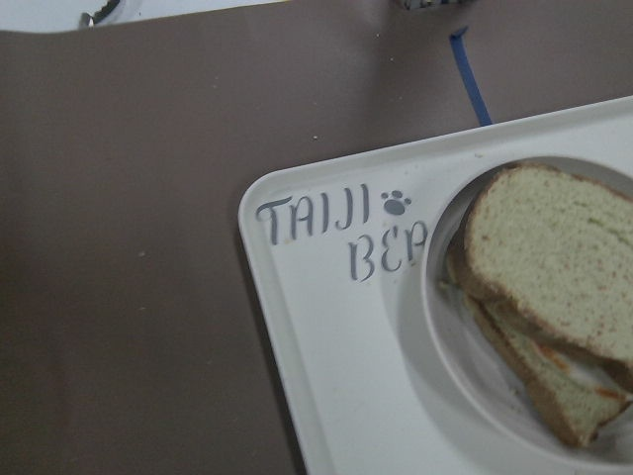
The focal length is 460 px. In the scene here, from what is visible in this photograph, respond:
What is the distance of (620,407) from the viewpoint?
0.860 feet

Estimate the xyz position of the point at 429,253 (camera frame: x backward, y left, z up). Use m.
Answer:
(-0.298, -0.073, -0.009)

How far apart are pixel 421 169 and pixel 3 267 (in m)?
0.276

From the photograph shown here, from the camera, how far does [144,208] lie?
0.297 metres

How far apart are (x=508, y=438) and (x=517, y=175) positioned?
6.21 inches

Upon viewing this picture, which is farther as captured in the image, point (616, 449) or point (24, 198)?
point (24, 198)

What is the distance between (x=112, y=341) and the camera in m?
0.271

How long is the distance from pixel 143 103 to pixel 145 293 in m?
0.135

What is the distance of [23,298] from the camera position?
27.6 cm

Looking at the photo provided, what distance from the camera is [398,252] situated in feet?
0.978

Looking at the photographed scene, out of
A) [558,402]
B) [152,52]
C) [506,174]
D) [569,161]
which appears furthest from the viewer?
[152,52]

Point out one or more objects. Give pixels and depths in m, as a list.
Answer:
- sandwich (544, 268): 0.270 m

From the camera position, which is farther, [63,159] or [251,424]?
[63,159]

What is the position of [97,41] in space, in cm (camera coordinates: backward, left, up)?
(-33.4, 16.0, 14.5)

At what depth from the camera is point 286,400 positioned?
0.875ft

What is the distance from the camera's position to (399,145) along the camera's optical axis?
31.7cm

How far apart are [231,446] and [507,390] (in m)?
0.166

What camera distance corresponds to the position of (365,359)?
27.5 cm
